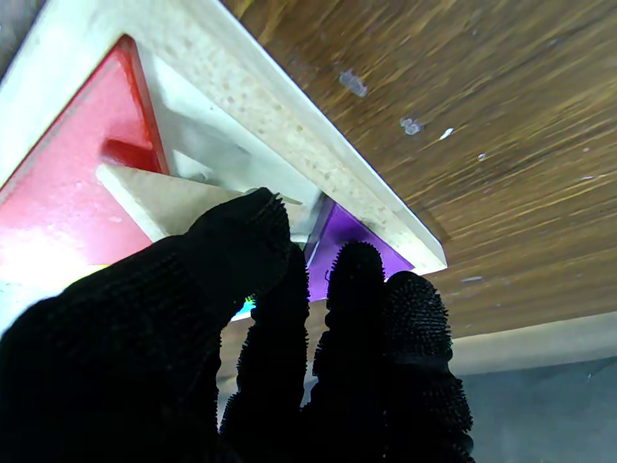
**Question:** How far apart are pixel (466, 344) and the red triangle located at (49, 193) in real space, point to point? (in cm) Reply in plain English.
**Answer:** Straight-line distance, pixel (466, 344) to the red triangle located at (49, 193): 36.9 cm.

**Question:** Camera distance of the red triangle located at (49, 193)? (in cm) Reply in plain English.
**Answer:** From the viewpoint of this photo, the red triangle located at (49, 193) is 9.1 cm away.

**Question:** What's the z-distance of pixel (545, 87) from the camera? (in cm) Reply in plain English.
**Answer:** In camera coordinates, pixel (545, 87) has a depth of 9.2 cm.

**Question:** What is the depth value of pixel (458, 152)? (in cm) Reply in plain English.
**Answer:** Pixel (458, 152) lies at roughly 11.0 cm from the camera.

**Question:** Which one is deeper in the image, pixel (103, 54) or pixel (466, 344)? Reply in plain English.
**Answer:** Comparing pixel (103, 54) and pixel (466, 344), the more distant object is pixel (466, 344).

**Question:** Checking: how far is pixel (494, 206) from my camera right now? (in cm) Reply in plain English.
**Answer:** The z-distance from the camera to pixel (494, 206) is 13.9 cm.

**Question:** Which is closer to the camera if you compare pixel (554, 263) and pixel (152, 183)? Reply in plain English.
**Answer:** Looking at pixel (554, 263) and pixel (152, 183), what sits nearer the lens is pixel (152, 183).

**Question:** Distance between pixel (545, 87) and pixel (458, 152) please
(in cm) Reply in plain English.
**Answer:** The distance separating pixel (545, 87) and pixel (458, 152) is roughly 2.5 cm.

